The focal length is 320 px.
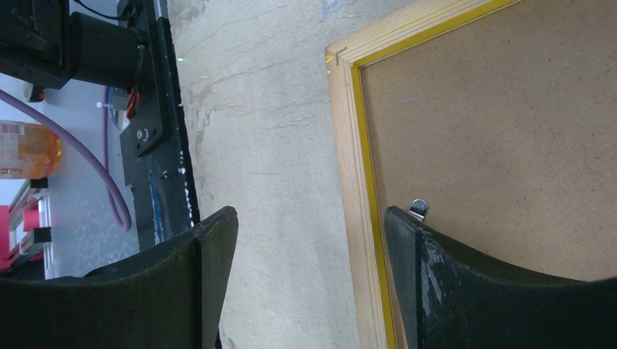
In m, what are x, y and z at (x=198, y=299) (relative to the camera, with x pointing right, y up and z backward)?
(-0.036, -0.038, -0.099)

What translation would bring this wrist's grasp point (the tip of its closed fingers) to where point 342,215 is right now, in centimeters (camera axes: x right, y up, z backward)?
(1.8, -0.6, -3.4)

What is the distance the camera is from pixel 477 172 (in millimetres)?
130

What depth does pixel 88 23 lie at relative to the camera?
29.0cm

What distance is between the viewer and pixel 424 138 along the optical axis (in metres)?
0.144

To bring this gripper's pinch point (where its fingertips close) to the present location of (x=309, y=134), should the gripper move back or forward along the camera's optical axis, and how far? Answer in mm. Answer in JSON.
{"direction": "forward", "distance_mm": 51}

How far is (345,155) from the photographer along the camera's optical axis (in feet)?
0.528

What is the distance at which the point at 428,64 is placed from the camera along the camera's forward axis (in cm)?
14.3

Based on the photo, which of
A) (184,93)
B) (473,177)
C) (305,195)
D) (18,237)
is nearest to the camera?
(473,177)

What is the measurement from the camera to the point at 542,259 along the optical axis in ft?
0.381

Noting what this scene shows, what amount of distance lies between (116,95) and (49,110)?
394 mm

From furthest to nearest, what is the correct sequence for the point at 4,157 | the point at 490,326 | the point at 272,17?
the point at 4,157 → the point at 272,17 → the point at 490,326

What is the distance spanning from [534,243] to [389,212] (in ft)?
0.182

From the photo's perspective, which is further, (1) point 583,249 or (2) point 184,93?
(2) point 184,93

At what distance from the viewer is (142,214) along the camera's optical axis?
0.342 metres

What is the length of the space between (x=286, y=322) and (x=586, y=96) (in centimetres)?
19.9

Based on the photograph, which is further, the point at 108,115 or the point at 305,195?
the point at 108,115

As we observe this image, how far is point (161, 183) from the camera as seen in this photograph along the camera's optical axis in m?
0.319

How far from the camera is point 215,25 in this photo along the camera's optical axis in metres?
0.270

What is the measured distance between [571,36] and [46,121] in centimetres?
34.8

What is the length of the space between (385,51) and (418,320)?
0.119m

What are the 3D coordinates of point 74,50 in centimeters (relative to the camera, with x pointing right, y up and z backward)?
(-22.0, 11.9, -28.6)

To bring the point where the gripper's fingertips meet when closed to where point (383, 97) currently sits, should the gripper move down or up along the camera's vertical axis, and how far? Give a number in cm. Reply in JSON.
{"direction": "up", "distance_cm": 5.6}

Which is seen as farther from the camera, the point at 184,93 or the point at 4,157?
the point at 4,157

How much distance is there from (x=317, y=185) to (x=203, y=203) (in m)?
0.131

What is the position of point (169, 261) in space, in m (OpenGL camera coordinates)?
(-0.038, -0.021, -0.082)

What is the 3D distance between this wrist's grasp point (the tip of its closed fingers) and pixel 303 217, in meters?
0.055
